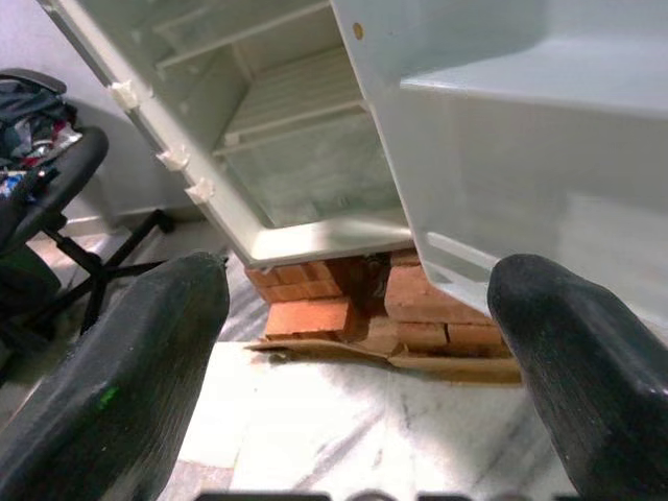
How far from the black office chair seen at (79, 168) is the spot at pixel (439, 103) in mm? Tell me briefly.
Around 1021 mm.
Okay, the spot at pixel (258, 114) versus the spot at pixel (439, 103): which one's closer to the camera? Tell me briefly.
Should be the spot at pixel (439, 103).
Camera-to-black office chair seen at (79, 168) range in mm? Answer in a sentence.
Its depth is about 1072 mm.
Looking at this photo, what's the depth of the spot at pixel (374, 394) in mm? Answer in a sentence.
That's 859 mm.
